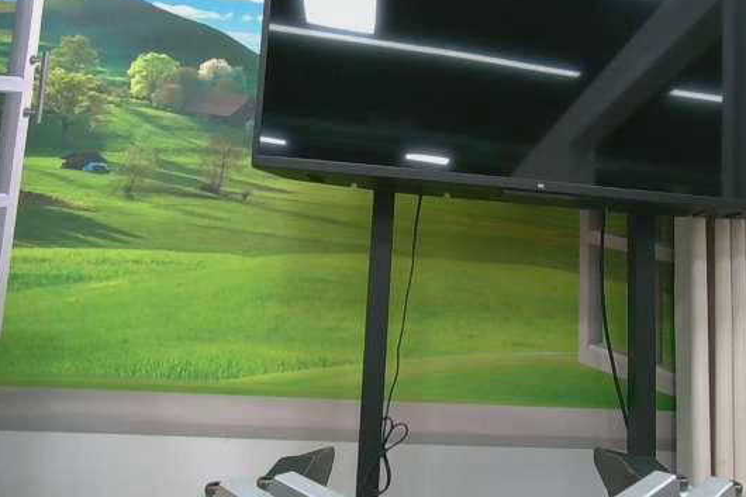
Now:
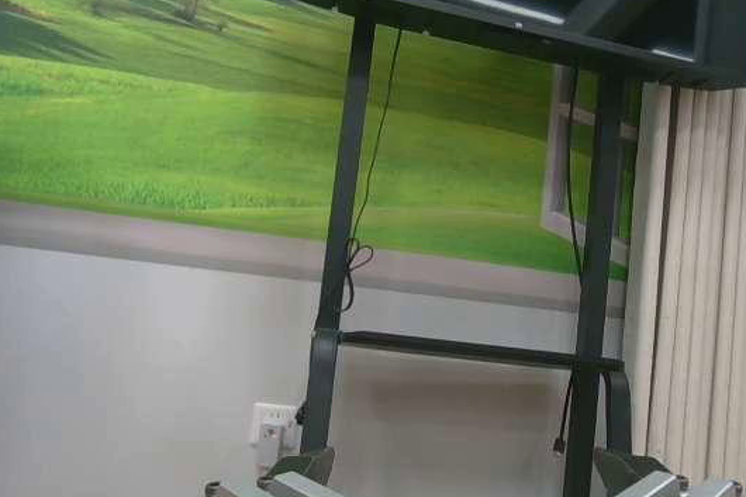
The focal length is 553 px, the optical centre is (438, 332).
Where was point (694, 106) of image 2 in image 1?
[732, 234]
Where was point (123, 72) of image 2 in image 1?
[154, 250]
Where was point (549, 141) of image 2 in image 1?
[581, 273]
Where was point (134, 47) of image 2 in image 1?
[164, 224]
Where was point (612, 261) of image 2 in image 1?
[658, 390]
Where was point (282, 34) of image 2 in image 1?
[304, 195]
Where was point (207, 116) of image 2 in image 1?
[236, 284]
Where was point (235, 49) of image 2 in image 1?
[260, 215]
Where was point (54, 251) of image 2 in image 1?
[96, 433]
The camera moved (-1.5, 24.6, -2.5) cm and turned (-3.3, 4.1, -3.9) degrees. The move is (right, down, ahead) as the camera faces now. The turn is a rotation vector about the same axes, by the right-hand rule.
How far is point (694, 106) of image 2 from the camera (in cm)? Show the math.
Match in image 1: (732, 234)
Lens distortion: small
With the camera's turn undone = (732, 234) rotated by (3.3, -4.1, 3.9) degrees = (693, 223)
Parallax in y = 223 - 106 = 117 px
Pixels from centre = 223 - 332 = -109 px
Depth = (focal length * move down - pixels from centre * move ahead) / parallax = (553 * 24.6 - (-109) * (-2.5)) / 117 = (13603.8 - 272.5) / 117 = 13331.3 / 117 = 113.9 cm
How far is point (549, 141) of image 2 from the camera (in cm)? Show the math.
Match in image 1: (581, 273)
Lens distortion: small
With the camera's turn undone = (581, 273) rotated by (3.3, -4.1, 3.9) degrees = (545, 250)
Parallax in y = 250 - 141 = 109 px
Pixels from centre = 250 - 332 = -82 px
Depth = (focal length * move down - pixels from centre * move ahead) / parallax = (553 * 24.6 - (-82) * (-2.5)) / 109 = (13603.8 - 205) / 109 = 13398.8 / 109 = 122.9 cm
